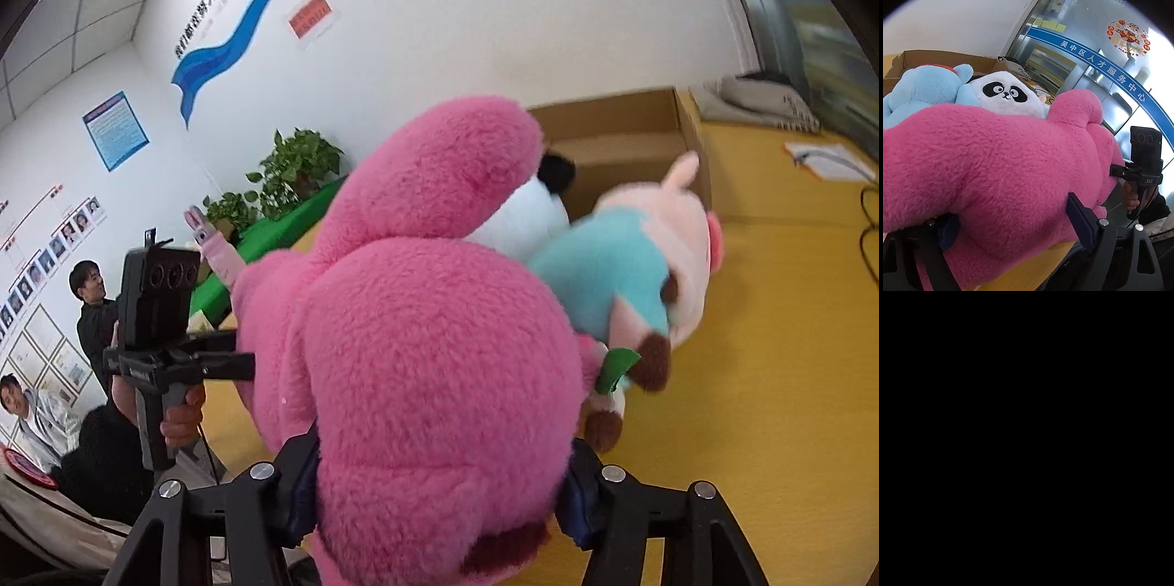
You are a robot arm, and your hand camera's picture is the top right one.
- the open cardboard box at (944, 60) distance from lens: 15.9 inches
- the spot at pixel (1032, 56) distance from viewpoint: 37.2 inches
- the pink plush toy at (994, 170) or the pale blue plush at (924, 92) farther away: the pale blue plush
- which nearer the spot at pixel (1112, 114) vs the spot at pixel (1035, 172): the spot at pixel (1035, 172)
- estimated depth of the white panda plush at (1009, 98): 8.2 inches
